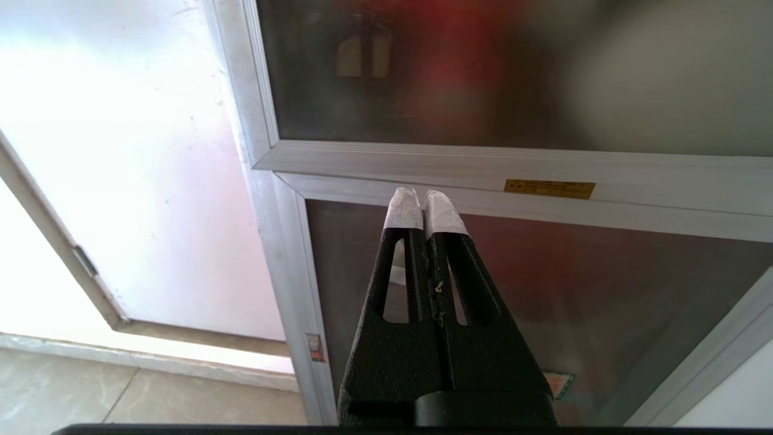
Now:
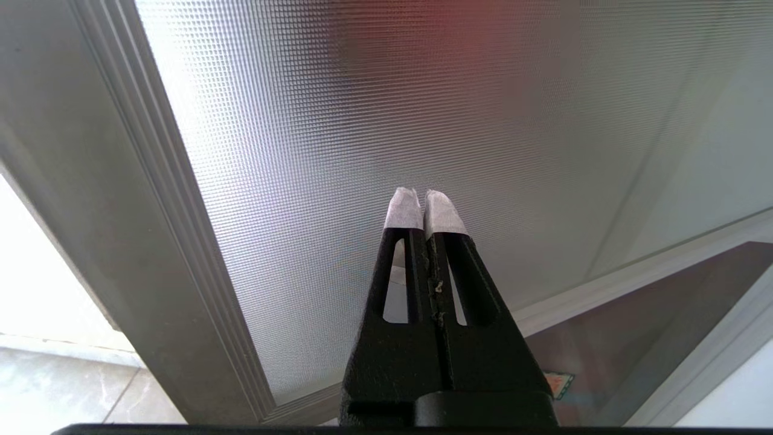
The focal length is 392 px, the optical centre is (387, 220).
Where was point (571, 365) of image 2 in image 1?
[571, 365]
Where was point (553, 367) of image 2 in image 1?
[553, 367]
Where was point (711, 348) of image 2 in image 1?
[711, 349]
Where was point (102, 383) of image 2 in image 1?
[101, 383]
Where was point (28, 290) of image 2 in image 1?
[26, 290]
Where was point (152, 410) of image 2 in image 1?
[152, 409]
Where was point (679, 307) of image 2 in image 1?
[679, 308]
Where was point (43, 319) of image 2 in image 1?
[42, 319]
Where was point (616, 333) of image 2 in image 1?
[616, 333]
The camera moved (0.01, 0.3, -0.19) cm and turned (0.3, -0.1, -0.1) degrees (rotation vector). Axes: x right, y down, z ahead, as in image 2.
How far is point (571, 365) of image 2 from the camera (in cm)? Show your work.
Match in image 1: (571, 365)
Lens distortion: small
Corrected for the turn = (571, 365) rotated by (-0.3, 0.1, 0.1) degrees = (572, 368)
Parallax in y = 368 - 365 = 3 px, too small to triangulate
Estimated depth: about 59.7 cm
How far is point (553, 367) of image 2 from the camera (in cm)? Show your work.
Match in image 1: (553, 367)
Lens distortion: small
Corrected for the turn = (553, 367) rotated by (-0.3, 0.1, 0.1) degrees = (554, 370)
Parallax in y = 370 - 367 = 3 px, too small to triangulate
Estimated depth: about 61.5 cm
